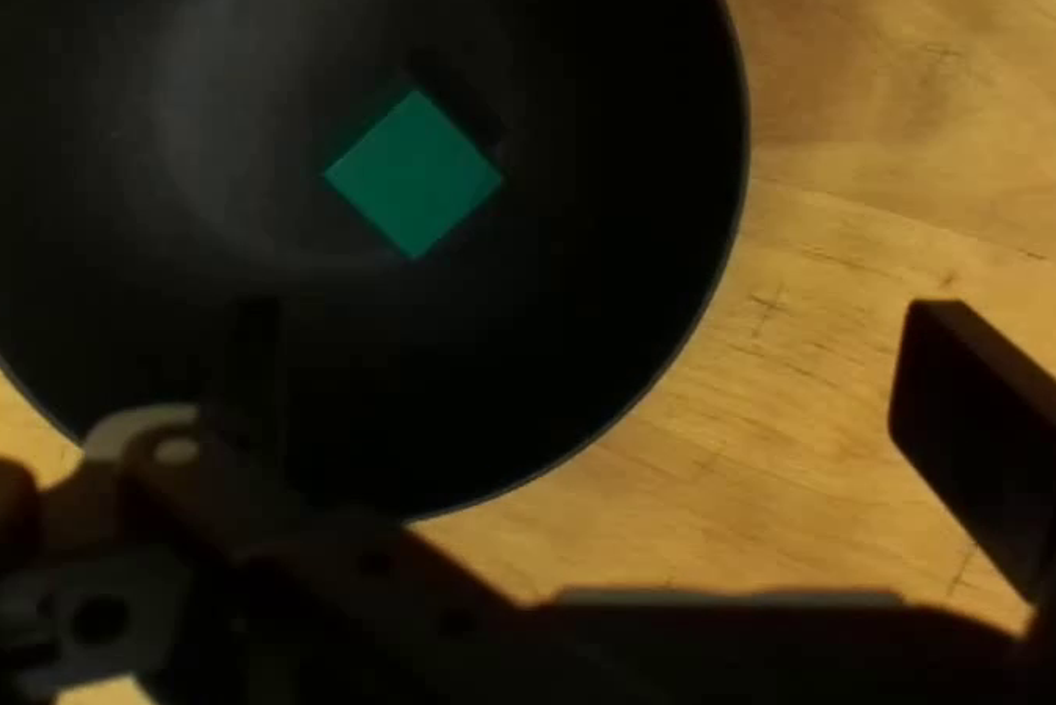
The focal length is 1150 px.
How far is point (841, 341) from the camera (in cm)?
33.5
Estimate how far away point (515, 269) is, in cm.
30.1
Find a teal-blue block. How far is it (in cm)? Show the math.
Location: (413, 173)
Opposite edges: (371, 129), (458, 224)
Size in pixels = √((458 - 371)² + (224 - 129)²) = 129 px
Actual size ≈ 3.2 cm
Depth = focal length × actual size / size in pixels = 1150 × 3.2 / 129 = 28.5 cm
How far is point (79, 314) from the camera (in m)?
0.272
